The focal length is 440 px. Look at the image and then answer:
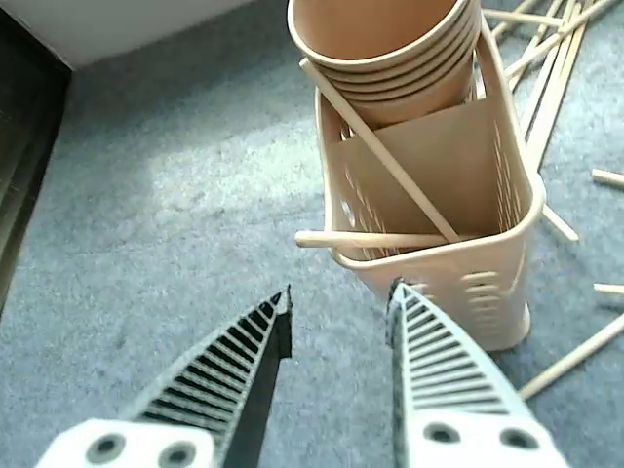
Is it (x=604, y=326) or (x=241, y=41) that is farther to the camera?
(x=241, y=41)

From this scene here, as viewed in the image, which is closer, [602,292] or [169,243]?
[602,292]

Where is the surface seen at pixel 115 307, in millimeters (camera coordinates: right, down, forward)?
(-181, 68, 408)

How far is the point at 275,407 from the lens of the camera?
30.9 centimetres

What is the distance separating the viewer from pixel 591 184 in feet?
0.943

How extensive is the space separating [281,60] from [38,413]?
405 mm

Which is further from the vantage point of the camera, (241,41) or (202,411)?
(241,41)

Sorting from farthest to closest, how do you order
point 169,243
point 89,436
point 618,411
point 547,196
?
point 169,243, point 547,196, point 618,411, point 89,436

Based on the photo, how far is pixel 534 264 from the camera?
0.923 feet

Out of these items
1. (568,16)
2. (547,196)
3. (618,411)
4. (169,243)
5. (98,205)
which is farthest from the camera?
(98,205)

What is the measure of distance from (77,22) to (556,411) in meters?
0.637

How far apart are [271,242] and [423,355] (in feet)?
0.913

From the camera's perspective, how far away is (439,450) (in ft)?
0.231

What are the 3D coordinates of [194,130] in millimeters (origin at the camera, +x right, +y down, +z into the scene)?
(-125, -109, 468)

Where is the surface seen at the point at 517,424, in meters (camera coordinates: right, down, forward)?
(0.035, 0.033, 0.076)

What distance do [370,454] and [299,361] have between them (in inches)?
3.04

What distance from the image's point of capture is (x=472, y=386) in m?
0.088

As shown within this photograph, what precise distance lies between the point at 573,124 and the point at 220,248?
0.289m

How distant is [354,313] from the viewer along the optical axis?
314 millimetres

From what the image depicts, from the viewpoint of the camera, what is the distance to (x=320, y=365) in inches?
12.15

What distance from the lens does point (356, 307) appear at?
31.6 cm

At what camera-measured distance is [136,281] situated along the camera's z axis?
412 mm

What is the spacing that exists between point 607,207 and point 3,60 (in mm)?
653
